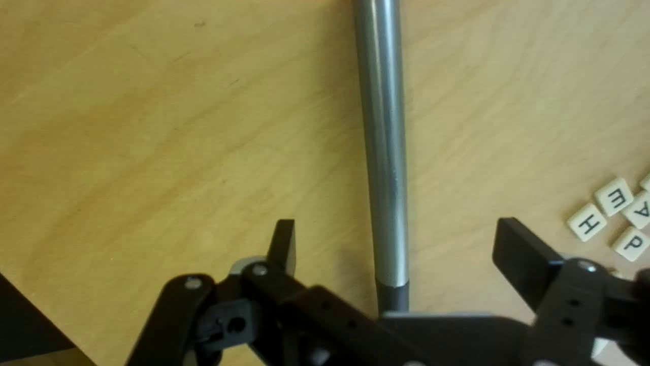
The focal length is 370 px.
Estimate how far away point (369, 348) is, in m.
0.07
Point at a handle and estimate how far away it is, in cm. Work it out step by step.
Location: (387, 152)
Endpoints: (367, 157), (405, 155)
Span in pixels = √((405 - 367)² + (157 - 155)²) = 38 px
Actual span ≈ 1.9 cm
Distance = focal length × actual span / span in pixels = 370 × 1.9 / 38 = 18.5 cm
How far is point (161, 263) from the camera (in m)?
0.22
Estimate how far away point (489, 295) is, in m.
0.25
